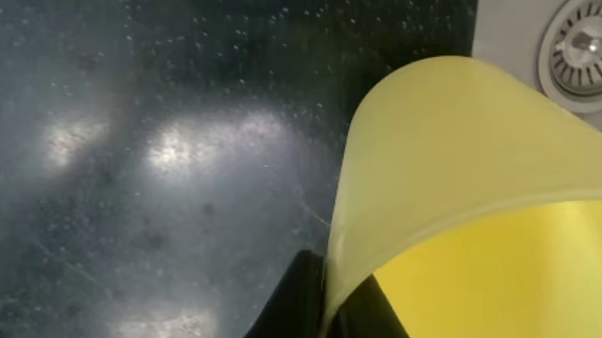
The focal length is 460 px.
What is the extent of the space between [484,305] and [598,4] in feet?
0.374

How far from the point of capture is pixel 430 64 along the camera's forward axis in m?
0.140

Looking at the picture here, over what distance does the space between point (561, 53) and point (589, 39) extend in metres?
0.011

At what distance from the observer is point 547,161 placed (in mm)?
68

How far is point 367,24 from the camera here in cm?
14.4

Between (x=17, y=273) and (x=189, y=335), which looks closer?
(x=17, y=273)

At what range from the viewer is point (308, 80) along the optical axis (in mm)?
149

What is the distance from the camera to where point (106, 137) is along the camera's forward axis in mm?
146

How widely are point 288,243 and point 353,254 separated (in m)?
0.103

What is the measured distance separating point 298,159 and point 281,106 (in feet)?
0.066

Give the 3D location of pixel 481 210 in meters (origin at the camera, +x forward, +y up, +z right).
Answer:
(0.062, -0.005, 0.024)

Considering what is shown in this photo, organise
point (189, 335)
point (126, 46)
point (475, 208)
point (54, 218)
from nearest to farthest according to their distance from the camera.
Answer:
point (475, 208) → point (126, 46) → point (54, 218) → point (189, 335)

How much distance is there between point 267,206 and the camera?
16.6cm

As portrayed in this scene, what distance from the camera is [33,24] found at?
128 millimetres

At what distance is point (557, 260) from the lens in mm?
110

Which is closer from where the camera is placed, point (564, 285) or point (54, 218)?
point (564, 285)

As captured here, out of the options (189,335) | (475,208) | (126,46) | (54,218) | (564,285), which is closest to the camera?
(475,208)

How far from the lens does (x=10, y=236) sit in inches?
6.09

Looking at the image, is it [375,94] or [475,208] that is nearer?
[475,208]

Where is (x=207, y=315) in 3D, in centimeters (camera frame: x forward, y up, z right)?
(18.3, -5.7, -3.6)

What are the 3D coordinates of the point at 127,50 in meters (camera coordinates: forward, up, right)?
(0.135, 0.035, -0.051)

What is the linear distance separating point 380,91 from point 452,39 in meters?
0.036

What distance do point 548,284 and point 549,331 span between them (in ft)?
0.035
